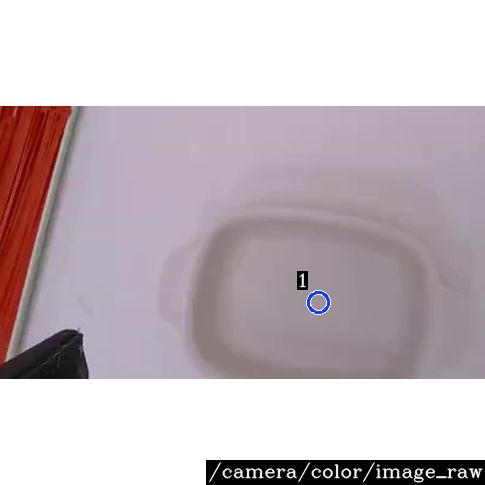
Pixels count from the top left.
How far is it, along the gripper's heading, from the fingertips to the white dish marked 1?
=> 0.235 m
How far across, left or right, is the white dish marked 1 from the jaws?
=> 0.011 m right
